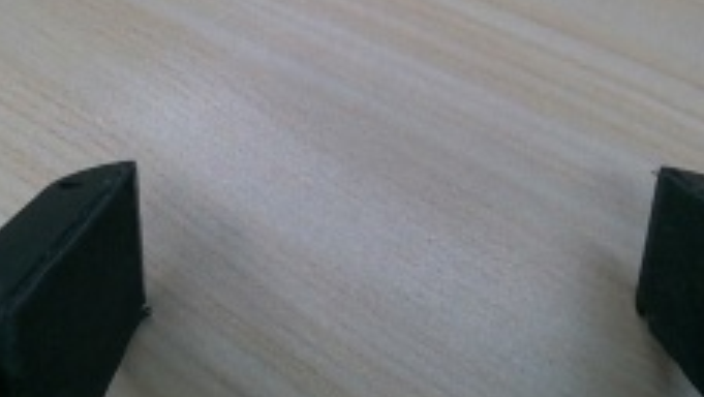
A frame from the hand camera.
Of the spot at pixel (330,277) and the pale wooden desk at (414,13), which is a longer way from the camera? Answer in JSON. Answer: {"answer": "pale wooden desk at (414,13)"}
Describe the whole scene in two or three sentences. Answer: A close view shows a pale surface with wood grain running diagonally across it. Two black gripper fingers come in from the left and right edges, spread apart. There are no objects on the visible part of the surface, and the picture is slightly blurry.
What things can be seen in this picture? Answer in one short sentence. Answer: Two dark gripper fingers and a pale wood-grain surface are in view.
how far away is the spot at pixel (29,231) from the camera in this shot
Measure in centimetres. Answer in JSON. Answer: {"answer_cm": 6.8}
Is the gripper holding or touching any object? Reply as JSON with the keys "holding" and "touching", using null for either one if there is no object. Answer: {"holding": null, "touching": null}
